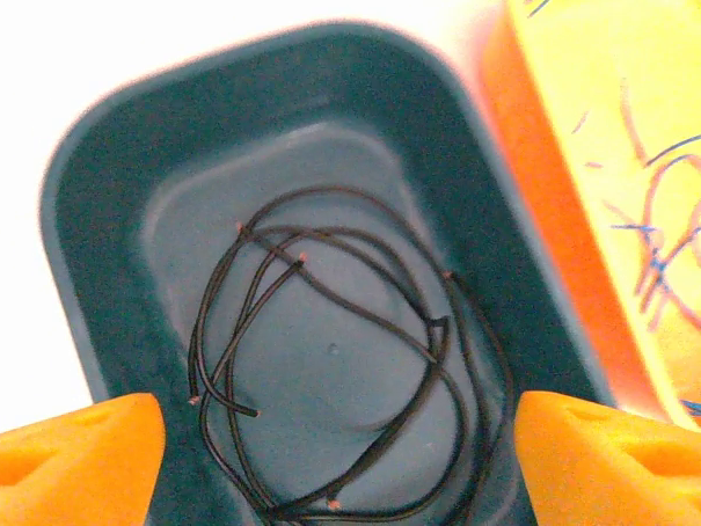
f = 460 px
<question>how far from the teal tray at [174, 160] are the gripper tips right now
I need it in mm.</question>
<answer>157 mm</answer>
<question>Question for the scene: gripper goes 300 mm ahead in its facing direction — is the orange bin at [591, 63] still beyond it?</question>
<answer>no</answer>
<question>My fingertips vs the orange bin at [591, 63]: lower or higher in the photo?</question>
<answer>lower</answer>
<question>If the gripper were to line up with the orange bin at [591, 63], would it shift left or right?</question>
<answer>right</answer>
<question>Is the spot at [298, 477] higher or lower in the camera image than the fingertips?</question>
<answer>lower</answer>
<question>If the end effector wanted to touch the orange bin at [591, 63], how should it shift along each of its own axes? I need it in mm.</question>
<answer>143 mm right, 56 mm up, 204 mm forward</answer>
